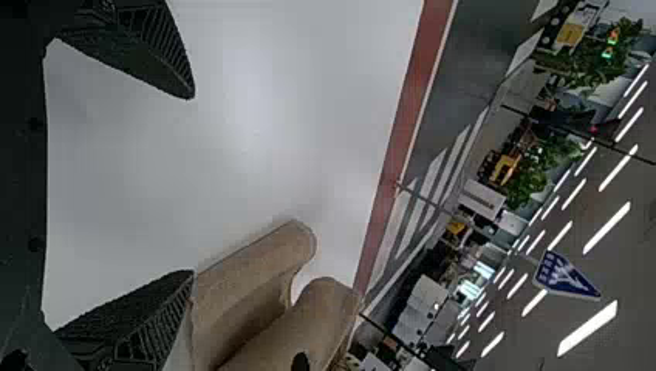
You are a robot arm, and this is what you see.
**Question:** Compared with the towel at pixel (248, 317), is point (231, 84) farther from the camera? Reply YES or NO.
**Answer:** NO

**Question:** Along the viewing direction, how far away is point (418, 272)? I need it in cm. Just the number.
**Answer:** 750.3

**Question:** Would point (300, 214) be farther from the viewpoint than point (619, 218)? Reply YES or NO.
**Answer:** NO

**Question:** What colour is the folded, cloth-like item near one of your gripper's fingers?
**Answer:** It is brown.

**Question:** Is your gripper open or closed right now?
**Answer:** It is open.

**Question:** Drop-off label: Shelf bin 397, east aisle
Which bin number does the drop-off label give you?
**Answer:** The label gives bin number 397.

**Question:** Camera-to-point (375, 71) range? I need it in cm. Just the number.
**Answer:** 41.6

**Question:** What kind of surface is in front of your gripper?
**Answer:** A smooth white surface.

